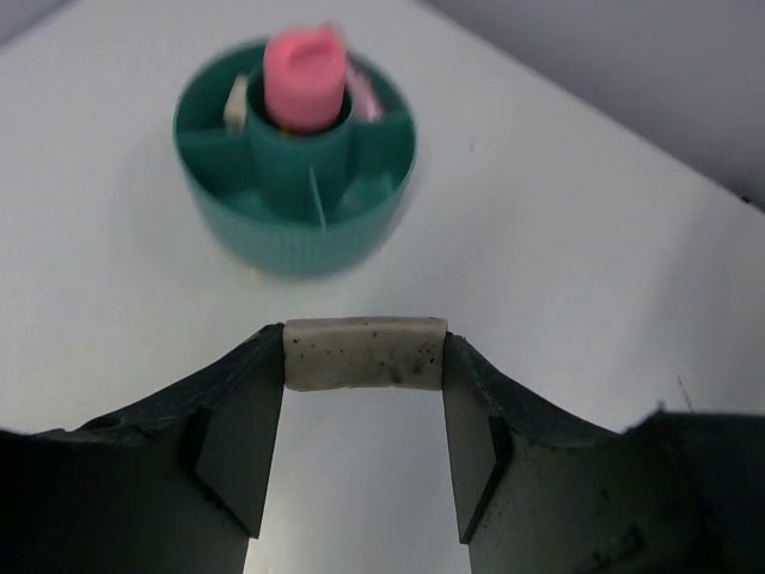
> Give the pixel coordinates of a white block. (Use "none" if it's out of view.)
[365, 353]
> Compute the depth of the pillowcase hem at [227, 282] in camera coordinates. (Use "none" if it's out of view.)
none
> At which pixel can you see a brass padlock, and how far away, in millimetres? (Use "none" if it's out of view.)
none
